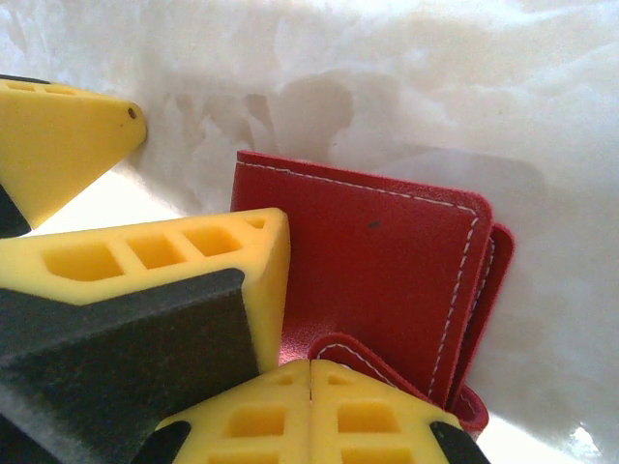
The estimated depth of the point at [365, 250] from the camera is 88 mm.
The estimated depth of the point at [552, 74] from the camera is 74 mm.
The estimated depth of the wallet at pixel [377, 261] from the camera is 87 mm.
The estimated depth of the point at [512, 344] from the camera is 87 mm.
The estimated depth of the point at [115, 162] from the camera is 157 mm.
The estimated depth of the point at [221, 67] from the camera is 125 mm.
